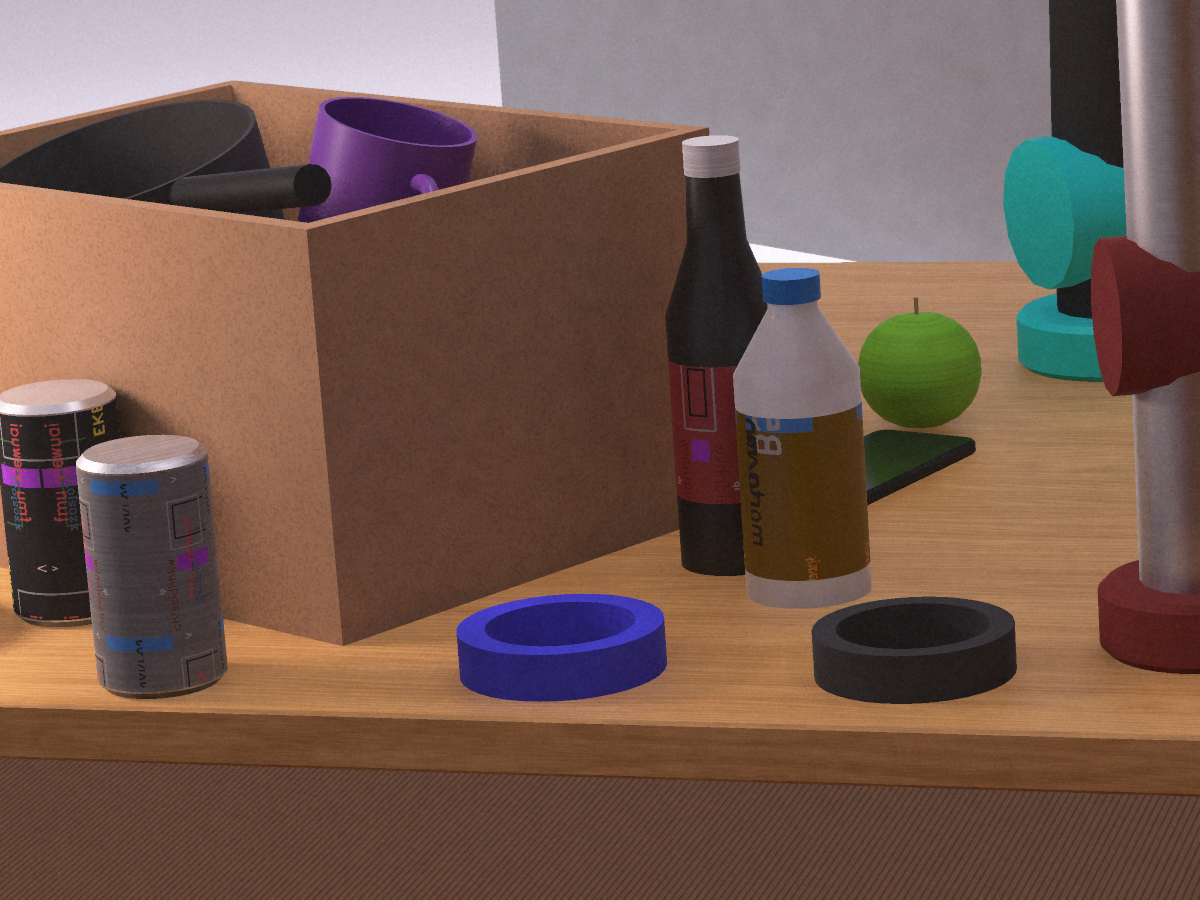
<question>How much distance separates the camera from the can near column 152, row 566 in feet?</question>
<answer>Roughly 7.0 feet.</answer>
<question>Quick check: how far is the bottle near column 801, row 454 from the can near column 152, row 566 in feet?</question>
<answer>That's roughly 1.1 feet.</answer>
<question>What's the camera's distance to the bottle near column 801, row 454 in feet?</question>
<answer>Maybe 7.2 feet.</answer>
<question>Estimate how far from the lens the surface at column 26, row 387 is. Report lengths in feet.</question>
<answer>That's 7.5 feet.</answer>
